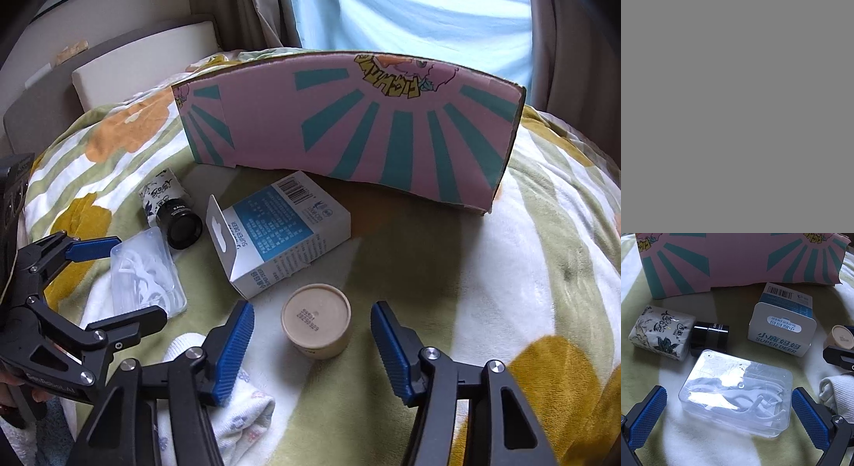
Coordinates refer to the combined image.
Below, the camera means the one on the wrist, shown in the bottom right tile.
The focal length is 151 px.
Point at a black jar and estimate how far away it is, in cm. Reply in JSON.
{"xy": [710, 337], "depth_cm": 13.2}
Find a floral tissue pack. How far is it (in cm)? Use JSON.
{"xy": [661, 332], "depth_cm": 13.2}
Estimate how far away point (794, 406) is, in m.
0.101
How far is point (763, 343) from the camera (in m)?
0.157
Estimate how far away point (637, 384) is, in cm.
11.8
